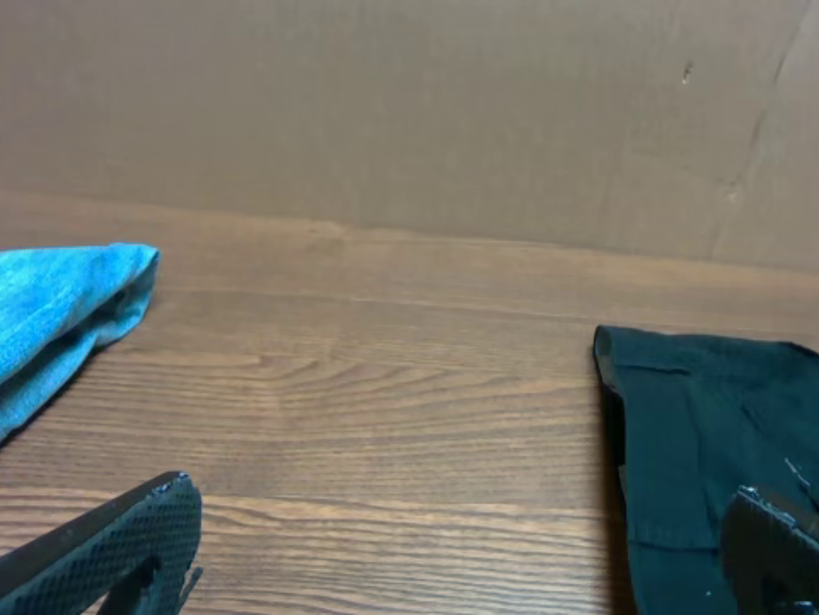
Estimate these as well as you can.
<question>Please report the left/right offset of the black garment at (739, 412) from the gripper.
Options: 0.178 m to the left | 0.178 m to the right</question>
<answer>0.178 m to the right</answer>
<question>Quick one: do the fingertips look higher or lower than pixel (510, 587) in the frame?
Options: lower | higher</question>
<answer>higher</answer>
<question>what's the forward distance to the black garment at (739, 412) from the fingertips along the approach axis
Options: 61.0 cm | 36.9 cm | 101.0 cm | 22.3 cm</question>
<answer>22.3 cm</answer>
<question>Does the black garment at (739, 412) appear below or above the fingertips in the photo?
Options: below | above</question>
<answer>above</answer>
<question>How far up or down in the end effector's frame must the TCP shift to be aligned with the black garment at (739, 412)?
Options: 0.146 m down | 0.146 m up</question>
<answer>0.146 m down</answer>
